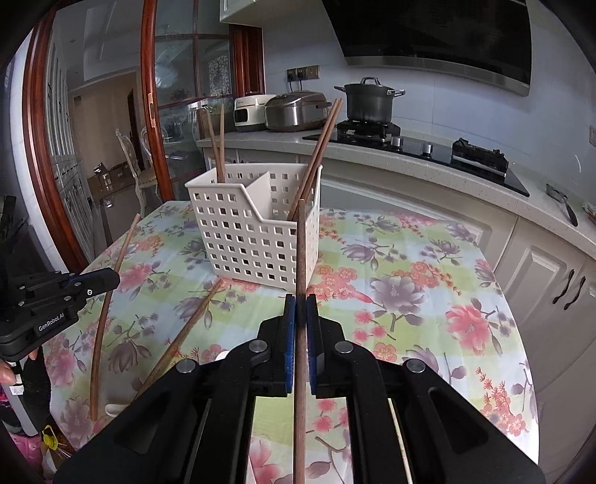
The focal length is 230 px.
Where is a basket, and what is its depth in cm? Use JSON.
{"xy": [249, 239], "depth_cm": 26.7}
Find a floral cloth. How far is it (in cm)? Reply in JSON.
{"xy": [408, 285], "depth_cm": 30.2}
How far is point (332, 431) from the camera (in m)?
0.154
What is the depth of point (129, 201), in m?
2.873
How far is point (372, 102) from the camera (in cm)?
71.1
